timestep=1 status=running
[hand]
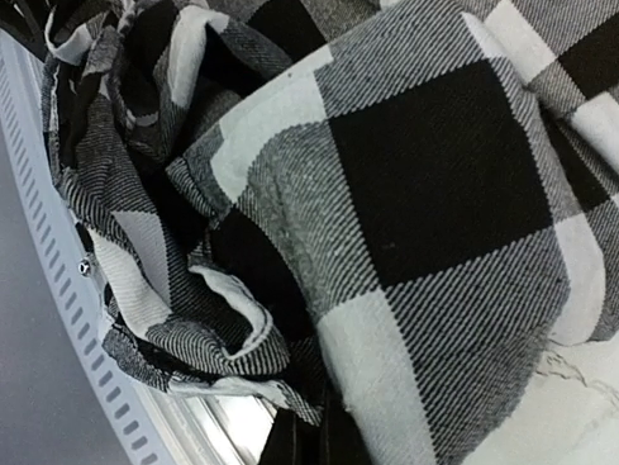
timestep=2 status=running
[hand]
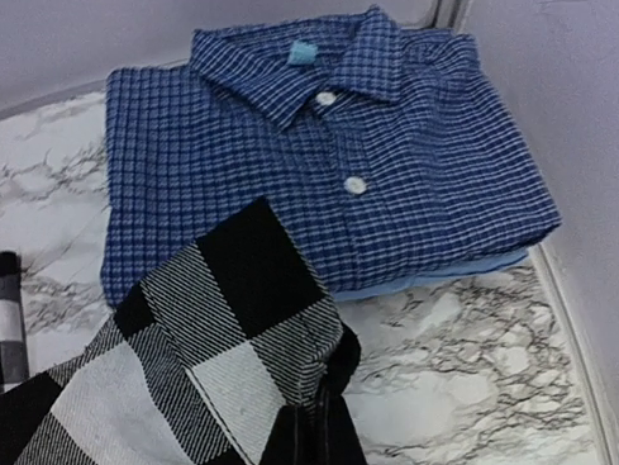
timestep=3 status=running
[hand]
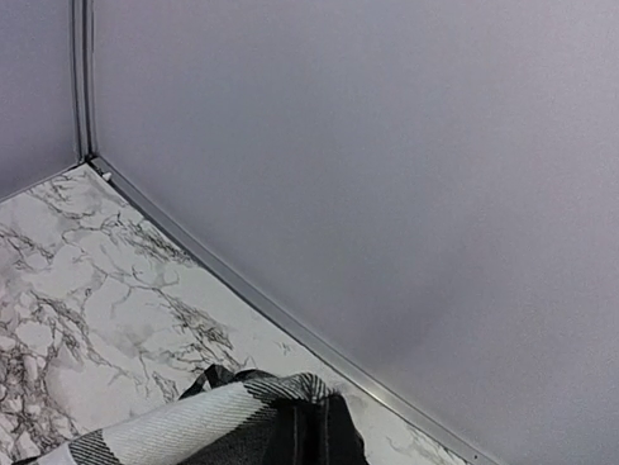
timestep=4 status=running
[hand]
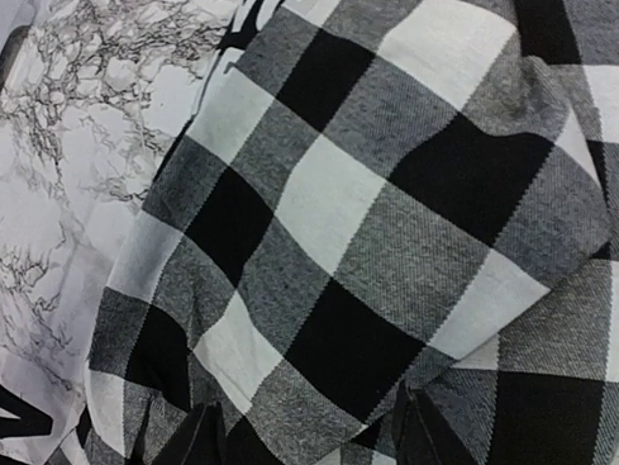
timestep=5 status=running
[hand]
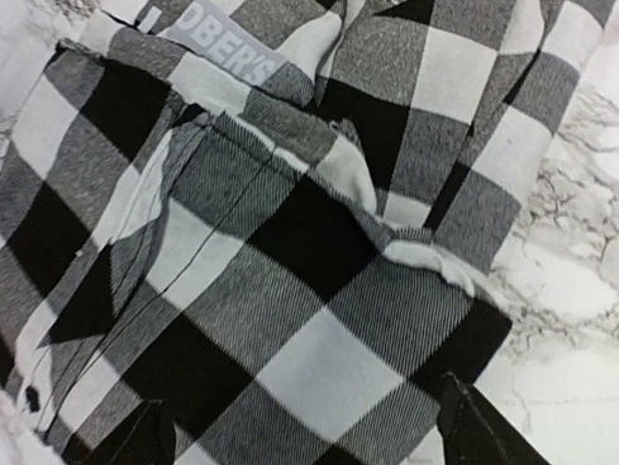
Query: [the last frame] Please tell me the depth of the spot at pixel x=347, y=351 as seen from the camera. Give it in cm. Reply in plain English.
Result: It's roughly 15.2 cm from the lens.
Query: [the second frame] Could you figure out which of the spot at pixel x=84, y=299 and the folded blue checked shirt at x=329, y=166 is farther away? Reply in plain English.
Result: That's the spot at pixel x=84, y=299.
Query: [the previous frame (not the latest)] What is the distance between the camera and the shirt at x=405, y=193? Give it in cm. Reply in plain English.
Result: That's 12.6 cm.
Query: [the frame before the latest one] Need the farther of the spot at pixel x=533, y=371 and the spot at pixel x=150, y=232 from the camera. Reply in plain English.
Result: The farther one is the spot at pixel x=150, y=232.
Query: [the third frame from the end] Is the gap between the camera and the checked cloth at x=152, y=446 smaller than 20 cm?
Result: Yes
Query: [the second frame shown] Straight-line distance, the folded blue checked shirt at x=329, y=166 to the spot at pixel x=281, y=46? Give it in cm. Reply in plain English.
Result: Roughly 11.7 cm.
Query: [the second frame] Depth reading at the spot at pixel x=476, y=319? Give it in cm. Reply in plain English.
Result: I'd say 31.6 cm.
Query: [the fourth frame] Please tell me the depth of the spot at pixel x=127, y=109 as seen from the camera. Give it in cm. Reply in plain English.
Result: I'd estimate 25.1 cm.
